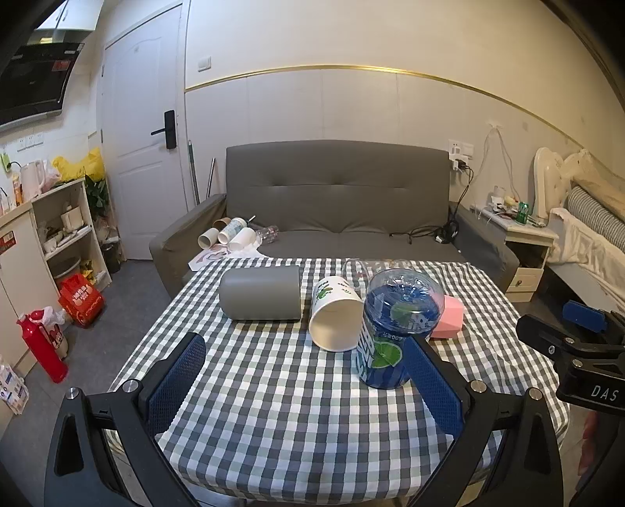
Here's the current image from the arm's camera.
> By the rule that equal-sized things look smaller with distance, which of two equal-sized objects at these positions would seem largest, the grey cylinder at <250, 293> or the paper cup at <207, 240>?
the grey cylinder
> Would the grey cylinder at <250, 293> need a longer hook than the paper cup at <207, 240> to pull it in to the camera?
no
